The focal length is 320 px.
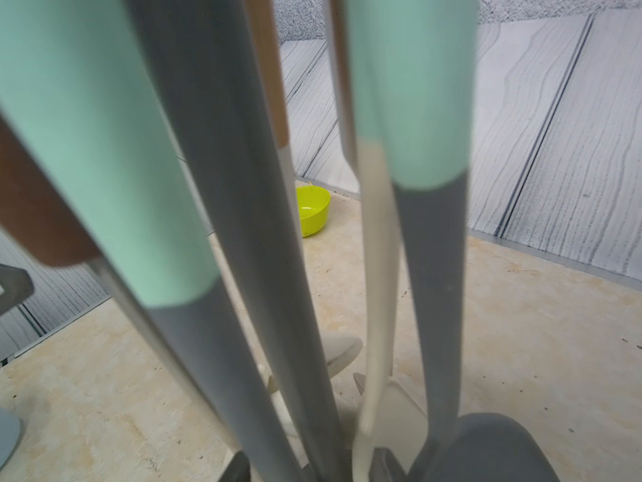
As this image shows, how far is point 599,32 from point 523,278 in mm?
250

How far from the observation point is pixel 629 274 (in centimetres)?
38.6

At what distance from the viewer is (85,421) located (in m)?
0.362

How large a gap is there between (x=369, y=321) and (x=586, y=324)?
1.248ft

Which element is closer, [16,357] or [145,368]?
[145,368]

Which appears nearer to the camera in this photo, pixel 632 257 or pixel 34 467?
pixel 34 467

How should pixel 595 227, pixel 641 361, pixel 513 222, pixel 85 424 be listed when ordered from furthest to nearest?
pixel 513 222 > pixel 595 227 > pixel 85 424 > pixel 641 361

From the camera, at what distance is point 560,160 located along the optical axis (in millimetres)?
406

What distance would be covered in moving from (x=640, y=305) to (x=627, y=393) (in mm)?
115

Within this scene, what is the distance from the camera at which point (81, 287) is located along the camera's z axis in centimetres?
55.8

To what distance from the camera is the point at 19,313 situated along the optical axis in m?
0.505

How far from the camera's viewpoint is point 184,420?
0.340 meters

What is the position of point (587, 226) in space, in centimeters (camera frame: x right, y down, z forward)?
(32.7, -1.5, 40.4)

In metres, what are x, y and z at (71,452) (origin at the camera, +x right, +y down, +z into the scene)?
(-0.280, 0.221, 0.334)

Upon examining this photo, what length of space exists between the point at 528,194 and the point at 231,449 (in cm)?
46.3

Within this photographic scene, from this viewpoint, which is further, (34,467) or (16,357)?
(16,357)

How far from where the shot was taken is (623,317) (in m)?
0.344

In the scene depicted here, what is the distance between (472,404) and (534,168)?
29.5 centimetres

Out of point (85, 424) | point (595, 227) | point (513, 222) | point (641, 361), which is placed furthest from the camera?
point (513, 222)

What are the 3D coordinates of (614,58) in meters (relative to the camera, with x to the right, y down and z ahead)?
(0.300, -0.173, 0.354)

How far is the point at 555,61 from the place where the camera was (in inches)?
15.29

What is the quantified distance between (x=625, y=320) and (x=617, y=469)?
0.526 feet

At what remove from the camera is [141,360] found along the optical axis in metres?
0.419
